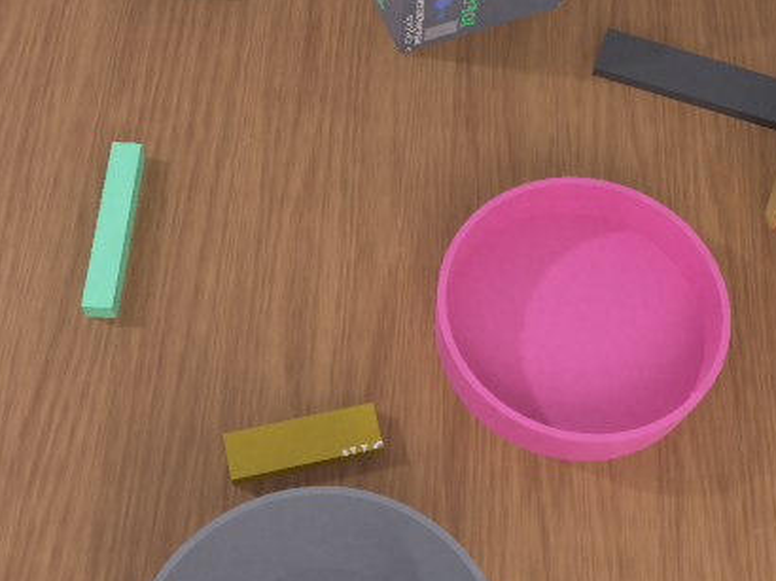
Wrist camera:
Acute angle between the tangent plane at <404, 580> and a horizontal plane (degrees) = 68
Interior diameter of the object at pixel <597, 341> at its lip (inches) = 5.0
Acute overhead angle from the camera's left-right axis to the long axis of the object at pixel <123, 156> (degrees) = 87
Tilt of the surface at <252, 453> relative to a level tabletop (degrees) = 0
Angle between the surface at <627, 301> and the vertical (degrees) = 90
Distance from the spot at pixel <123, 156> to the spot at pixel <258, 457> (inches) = 6.8
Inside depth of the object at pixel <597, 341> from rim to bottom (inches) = 1.0
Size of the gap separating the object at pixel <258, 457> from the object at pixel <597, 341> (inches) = 1.5
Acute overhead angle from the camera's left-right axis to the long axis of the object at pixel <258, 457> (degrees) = 13
